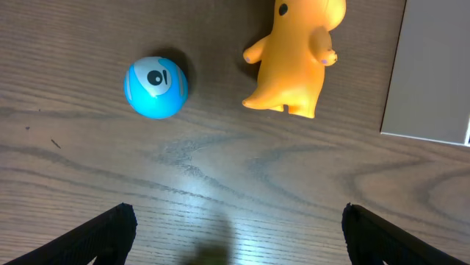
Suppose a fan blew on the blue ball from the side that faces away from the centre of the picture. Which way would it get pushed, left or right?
right
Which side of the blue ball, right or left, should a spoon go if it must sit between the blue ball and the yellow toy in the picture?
right
